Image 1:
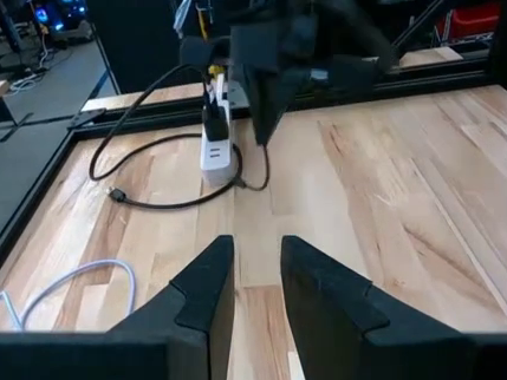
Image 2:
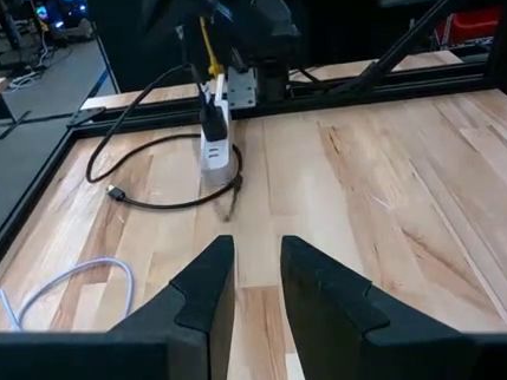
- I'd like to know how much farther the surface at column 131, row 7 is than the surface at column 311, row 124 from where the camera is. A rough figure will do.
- ~1.64m
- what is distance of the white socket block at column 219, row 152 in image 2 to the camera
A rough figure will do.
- ~0.53m
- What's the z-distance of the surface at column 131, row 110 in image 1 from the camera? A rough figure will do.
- ~0.67m
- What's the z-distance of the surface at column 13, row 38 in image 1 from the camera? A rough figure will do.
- ~3.67m
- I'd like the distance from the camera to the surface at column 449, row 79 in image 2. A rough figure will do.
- ~0.65m
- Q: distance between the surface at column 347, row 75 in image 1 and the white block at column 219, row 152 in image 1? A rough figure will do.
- ~0.23m
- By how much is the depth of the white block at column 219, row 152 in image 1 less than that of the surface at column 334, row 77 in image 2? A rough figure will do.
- 0.21m
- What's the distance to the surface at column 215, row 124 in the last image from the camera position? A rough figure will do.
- ~0.53m
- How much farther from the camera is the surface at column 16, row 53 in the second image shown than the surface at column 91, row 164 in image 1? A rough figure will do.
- 3.17m
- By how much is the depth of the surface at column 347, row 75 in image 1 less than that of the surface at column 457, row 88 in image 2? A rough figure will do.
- 0.30m
